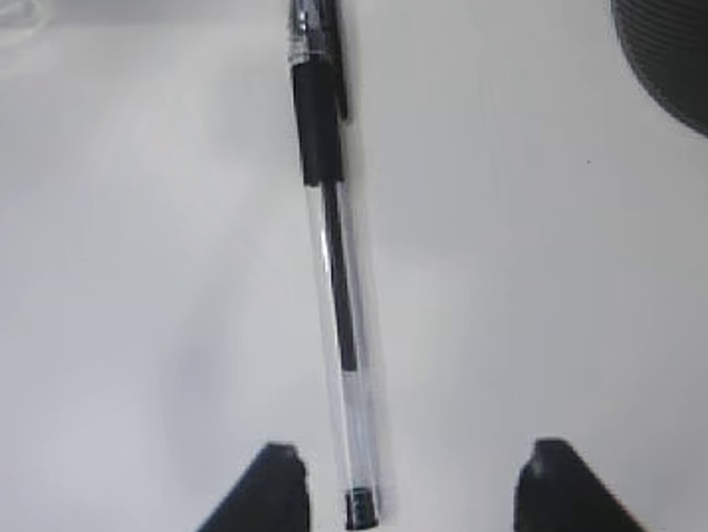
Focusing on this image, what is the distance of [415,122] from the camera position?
24.3cm

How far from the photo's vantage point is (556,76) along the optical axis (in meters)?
0.239

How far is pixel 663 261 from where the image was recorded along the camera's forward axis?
231 mm

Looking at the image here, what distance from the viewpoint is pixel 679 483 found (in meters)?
0.226

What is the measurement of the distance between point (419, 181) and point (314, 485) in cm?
7.9

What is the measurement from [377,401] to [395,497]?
2.3 cm

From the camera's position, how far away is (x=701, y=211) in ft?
0.759

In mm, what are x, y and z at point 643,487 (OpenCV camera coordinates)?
(68, 52, 227)

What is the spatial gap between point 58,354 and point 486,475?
11.1 centimetres

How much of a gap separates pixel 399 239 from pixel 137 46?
85mm

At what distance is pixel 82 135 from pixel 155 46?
1.17 inches

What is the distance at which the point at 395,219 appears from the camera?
242 millimetres

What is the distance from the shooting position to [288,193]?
0.246 m

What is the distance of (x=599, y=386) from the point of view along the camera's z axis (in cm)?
23.1

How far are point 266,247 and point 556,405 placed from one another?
0.081 m

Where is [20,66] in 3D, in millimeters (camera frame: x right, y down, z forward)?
(-86, -52, 260)

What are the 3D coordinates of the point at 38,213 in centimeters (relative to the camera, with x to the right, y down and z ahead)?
(-8.0, -1.3, 25.6)

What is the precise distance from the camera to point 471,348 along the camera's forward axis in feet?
0.774
